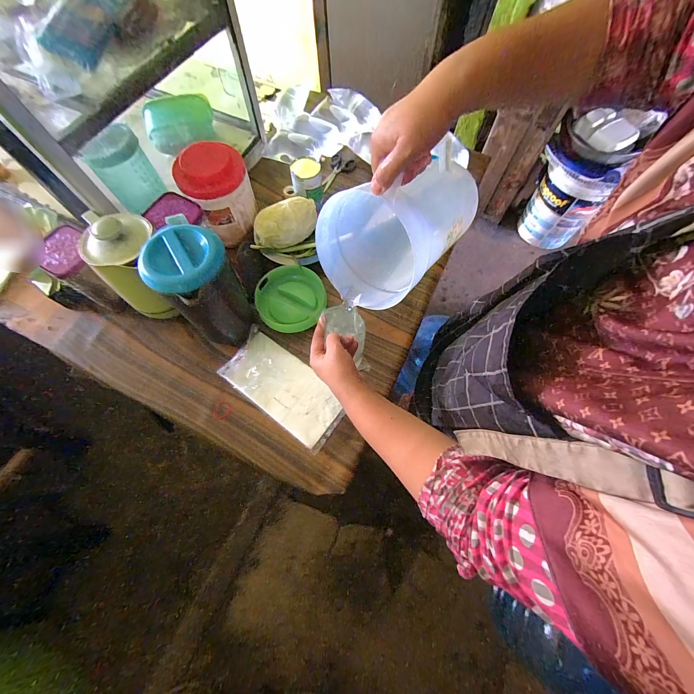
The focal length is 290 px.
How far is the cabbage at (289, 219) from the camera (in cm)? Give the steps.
Edge pixels: (253, 223), (316, 222)
Actual span: about 14.6 cm
Apparent span = sqrt((316 - 253)^2 + (223 - 222)^2) = 63 px
Depth = focal length * actual span / apparent span = 290 * 14.6 / 63 = 67.2 cm
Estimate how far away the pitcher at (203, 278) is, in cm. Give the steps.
Edge pixels: (153, 234), (253, 324)
Actual span: about 25.6 cm
Apparent span = sqrt((253 - 153)^2 + (324 - 234)^2) = 135 px
Depth = focal length * actual span / apparent span = 290 * 25.6 / 135 = 55.0 cm
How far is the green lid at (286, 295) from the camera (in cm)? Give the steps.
Edge pixels: (254, 299), (327, 299)
Actual span: about 16.5 cm
Apparent span = 327 - 254 = 73 px
Depth = focal length * actual span / apparent span = 290 * 16.5 / 73 = 65.5 cm
